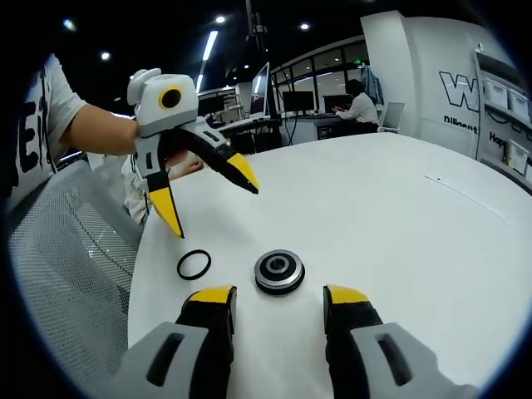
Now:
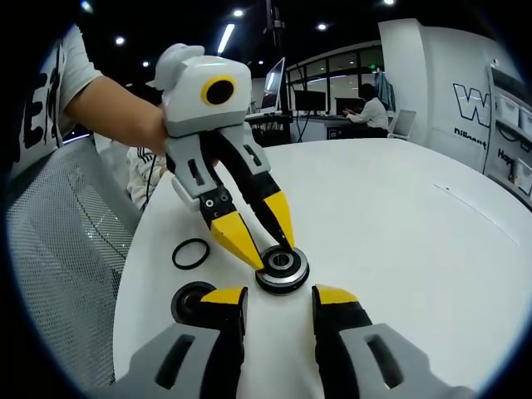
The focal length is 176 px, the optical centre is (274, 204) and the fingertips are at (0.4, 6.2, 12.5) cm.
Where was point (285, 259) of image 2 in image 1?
[281, 263]
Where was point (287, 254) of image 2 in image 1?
[282, 258]
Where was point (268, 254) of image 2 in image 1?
[266, 259]
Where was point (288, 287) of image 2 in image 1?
[285, 289]
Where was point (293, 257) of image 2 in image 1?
[289, 260]
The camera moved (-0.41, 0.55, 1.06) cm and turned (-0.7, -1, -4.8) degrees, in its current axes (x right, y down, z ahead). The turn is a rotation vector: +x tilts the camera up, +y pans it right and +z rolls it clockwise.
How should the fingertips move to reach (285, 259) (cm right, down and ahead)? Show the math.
In image 1: (281, 263)
Lens distortion: small
With the camera's turn undone = (281, 263) rotated by (0.7, 1, 4.8) degrees = (279, 261)
Shift in x = 279 − 285 = -6 px, too small to triangulate
Estimated depth ≈ 13.2 cm
Right of the camera ≈ 0.8 cm
Down from the camera ≈ 4.3 cm
From the fingertips = (right, down, depth) − fingertips = (0.8, 4.3, 13.2) − (0.4, 6.2, 12.5) = (0.4, -1.9, 0.7) cm
If I closed now, would that point be between the fingertips? no
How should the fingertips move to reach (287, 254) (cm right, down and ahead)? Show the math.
In image 1: (282, 258)
Lens distortion: small
With the camera's turn undone = (282, 258) rotated by (0.7, 1, 4.8) degrees = (281, 256)
Shift in x = 281 − 287 = -6 px, too small to triangulate
Estimated depth ≈ 13.3 cm
Right of the camera = (x − centre x) × depth / focal length = (287 − 274) × 13.3 / 176 = 1.0 cm
Down from the camera = (y − centre y) × depth / focal length = (254 − 204) × 13.3 / 176 = 3.8 cm
From the fingertips = (right, down, depth) − fingertips = (1.0, 3.8, 13.3) − (0.4, 6.2, 12.5) = (0.6, -2.4, 0.8) cm
If I closed now, would that point be between the fingertips? no
